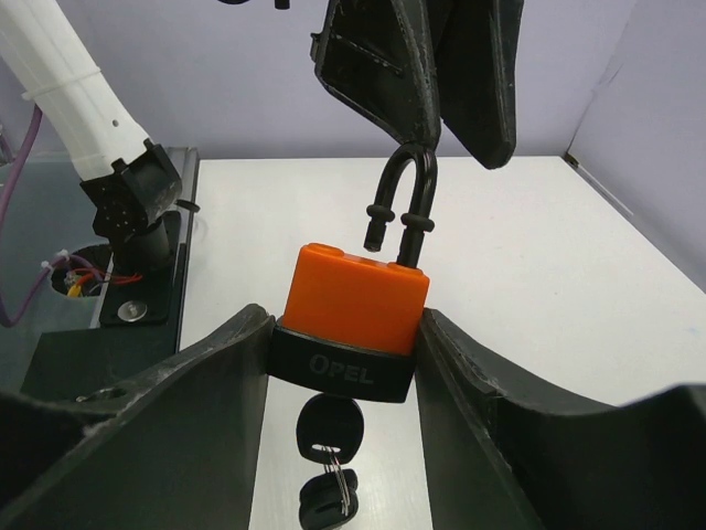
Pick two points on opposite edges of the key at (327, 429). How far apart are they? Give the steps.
Physical size ≈ 2.1 cm
Endpoints: (296, 424), (361, 436)
Size in the image = √((361 - 296)² + (436 - 424)²) = 66 px
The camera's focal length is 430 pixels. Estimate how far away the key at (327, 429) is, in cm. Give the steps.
Depth = focal length · physical size / size in the image = 430 · 2.1 / 66 = 13.7 cm
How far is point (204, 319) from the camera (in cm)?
49.0
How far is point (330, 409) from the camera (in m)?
0.138
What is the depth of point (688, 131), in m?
0.648
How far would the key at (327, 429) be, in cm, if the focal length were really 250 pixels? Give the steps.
Depth = focal length · physical size / size in the image = 250 · 2.1 / 66 = 8.0 cm
